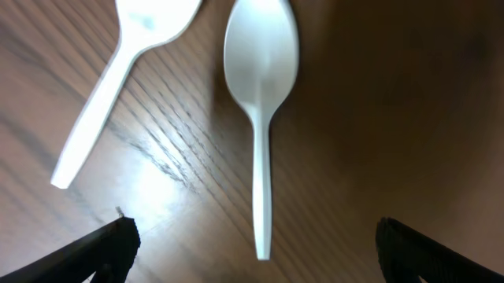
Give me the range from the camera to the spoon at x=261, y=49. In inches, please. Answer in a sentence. Seen from the camera, the spoon at x=261, y=49 lies at a depth of 5.2 in.
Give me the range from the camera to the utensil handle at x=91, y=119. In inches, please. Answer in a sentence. Seen from the camera, the utensil handle at x=91, y=119 lies at a depth of 5.7 in.
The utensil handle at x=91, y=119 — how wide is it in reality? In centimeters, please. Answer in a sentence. The width of the utensil handle at x=91, y=119 is 1.4 cm.
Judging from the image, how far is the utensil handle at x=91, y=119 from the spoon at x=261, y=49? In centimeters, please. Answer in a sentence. Between the utensil handle at x=91, y=119 and the spoon at x=261, y=49, the distance is 10.4 cm.
